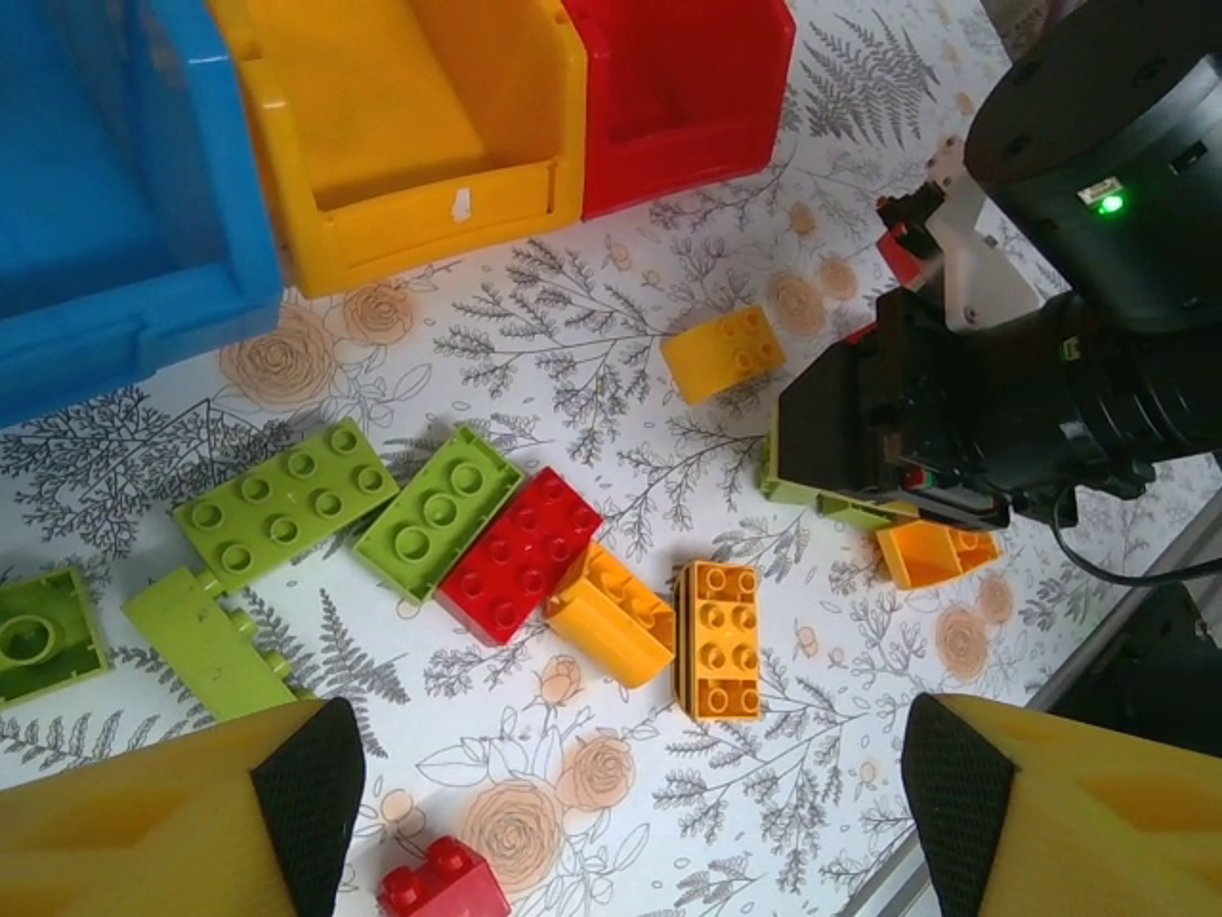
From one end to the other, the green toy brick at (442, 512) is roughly 2.5 inches.
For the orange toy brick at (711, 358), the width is 1.3 inches.
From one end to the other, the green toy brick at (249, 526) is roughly 2.4 inches.
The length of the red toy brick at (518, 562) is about 2.6 inches.
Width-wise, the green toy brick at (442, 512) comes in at 1.2 inches.
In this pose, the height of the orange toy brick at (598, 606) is 1.4 inches.
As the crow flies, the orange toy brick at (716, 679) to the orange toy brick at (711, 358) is 5.7 inches.
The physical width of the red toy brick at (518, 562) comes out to 1.3 inches.
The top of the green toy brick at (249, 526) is 0.9 inches above the work surface.
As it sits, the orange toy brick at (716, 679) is 0.9 inches tall.
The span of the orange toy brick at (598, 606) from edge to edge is 2.0 inches.
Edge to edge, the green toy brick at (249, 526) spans 1.2 inches.
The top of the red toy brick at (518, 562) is 0.9 inches above the work surface.
